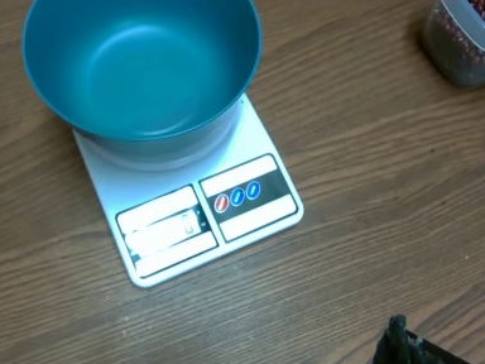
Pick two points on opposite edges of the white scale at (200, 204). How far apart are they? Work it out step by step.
True span ~ 15.1 cm
Opposite edges: (105, 212), (275, 147)
Span in the image = sqrt((275 - 105)**2 + (212 - 147)**2) = 182 px
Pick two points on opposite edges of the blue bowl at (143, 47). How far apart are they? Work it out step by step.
True span ~ 16.1 cm
Opposite edges: (24, 56), (259, 56)
Span in the image = 259 - 24 = 235 px
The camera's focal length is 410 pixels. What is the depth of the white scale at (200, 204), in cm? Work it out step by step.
Distance from the camera = focal length * true span / span in the image = 410 * 15.1 / 182 = 34.0 cm
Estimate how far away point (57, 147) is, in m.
0.367
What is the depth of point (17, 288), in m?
0.326
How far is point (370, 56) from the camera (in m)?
0.407
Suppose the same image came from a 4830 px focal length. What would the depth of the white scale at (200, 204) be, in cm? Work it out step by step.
Distance from the camera = focal length * true span / span in the image = 4830 * 15.1 / 182 = 400.7 cm
